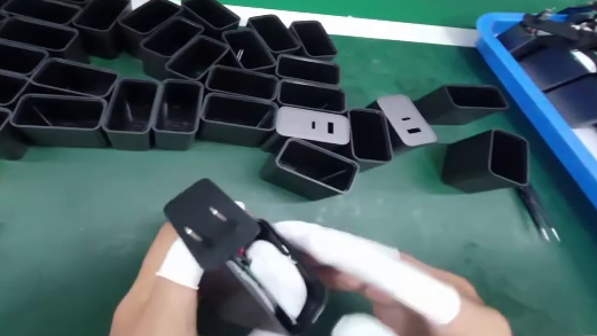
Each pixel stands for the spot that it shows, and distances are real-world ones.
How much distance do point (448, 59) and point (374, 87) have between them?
0.405 ft

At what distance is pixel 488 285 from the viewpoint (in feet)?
1.130

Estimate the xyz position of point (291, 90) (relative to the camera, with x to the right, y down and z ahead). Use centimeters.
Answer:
(-0.5, -8.6, 30.4)

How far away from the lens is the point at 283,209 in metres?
0.306

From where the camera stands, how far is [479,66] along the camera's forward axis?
43.0cm

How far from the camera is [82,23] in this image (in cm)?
23.6

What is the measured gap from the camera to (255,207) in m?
0.299

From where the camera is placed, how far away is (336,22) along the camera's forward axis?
40.7 cm

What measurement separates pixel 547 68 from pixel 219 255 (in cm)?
43.9

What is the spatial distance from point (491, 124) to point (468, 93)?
0.299 ft

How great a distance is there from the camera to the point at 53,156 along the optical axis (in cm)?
26.0

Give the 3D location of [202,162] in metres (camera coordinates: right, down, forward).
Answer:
(-0.078, -0.006, 0.296)

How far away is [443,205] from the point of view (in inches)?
13.92

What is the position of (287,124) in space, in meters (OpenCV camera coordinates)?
(-0.008, -0.042, 0.267)

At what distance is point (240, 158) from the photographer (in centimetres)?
30.5
